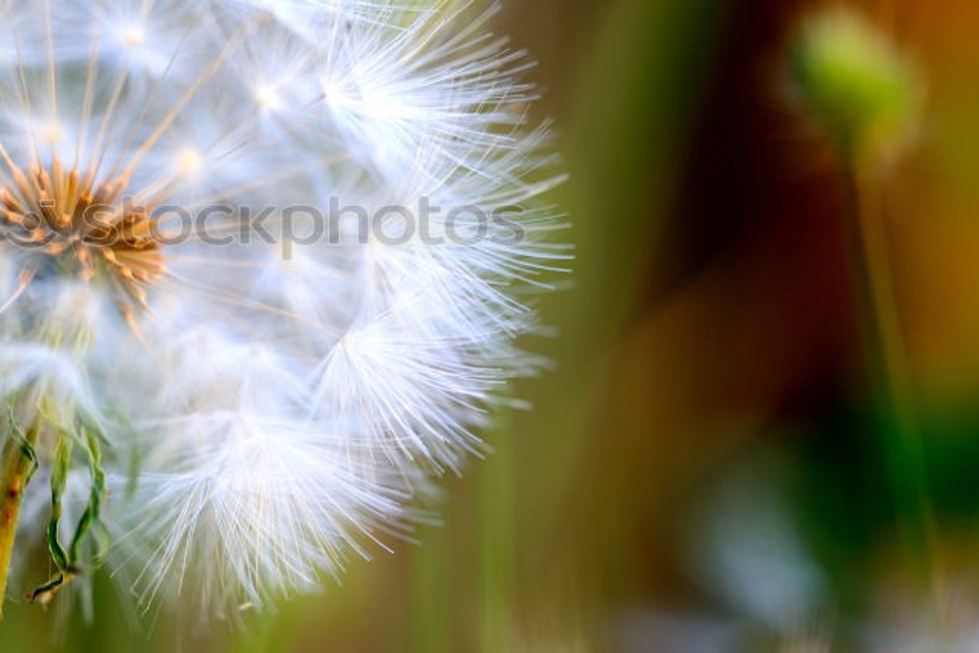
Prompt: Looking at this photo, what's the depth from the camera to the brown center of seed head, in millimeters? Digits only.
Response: 116

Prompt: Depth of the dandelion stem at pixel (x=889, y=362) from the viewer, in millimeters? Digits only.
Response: 134

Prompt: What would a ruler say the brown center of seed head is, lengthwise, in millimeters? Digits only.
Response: 11

